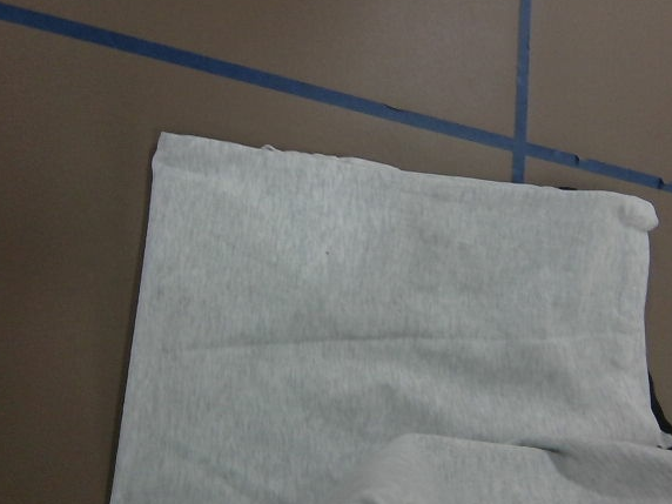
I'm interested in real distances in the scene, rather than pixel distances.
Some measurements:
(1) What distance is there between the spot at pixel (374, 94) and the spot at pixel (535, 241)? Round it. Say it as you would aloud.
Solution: six inches
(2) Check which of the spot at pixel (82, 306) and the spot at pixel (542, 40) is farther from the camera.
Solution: the spot at pixel (542, 40)
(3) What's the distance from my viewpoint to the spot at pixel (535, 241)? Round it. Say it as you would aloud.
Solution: fifteen inches
